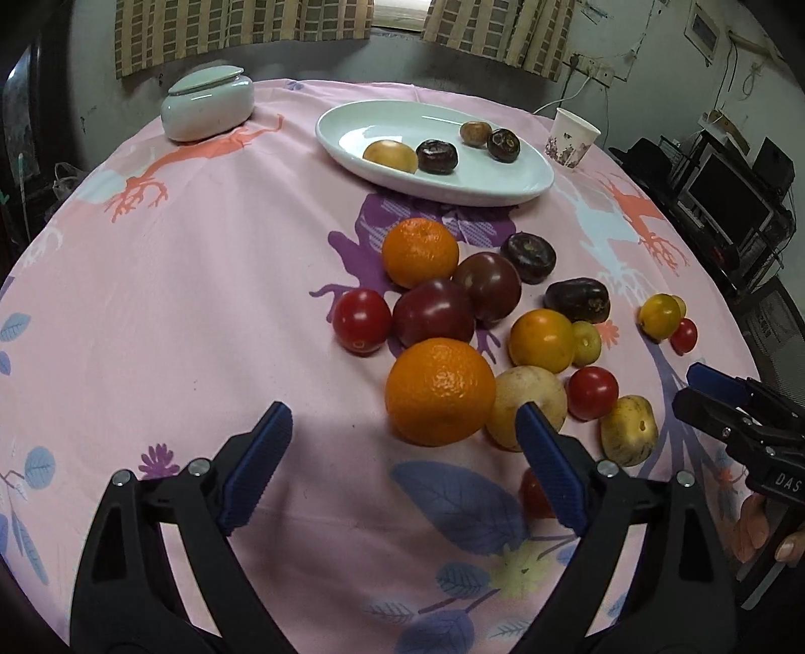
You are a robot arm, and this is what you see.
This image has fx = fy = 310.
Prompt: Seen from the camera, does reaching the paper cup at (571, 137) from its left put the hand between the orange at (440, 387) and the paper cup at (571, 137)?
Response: yes

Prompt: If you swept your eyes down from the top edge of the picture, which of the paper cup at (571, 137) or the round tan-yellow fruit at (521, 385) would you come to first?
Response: the paper cup

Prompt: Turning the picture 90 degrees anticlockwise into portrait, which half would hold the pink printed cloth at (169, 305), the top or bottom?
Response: bottom

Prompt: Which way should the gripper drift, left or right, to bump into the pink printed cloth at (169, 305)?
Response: left

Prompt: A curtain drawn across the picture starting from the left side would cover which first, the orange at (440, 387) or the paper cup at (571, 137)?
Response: the orange

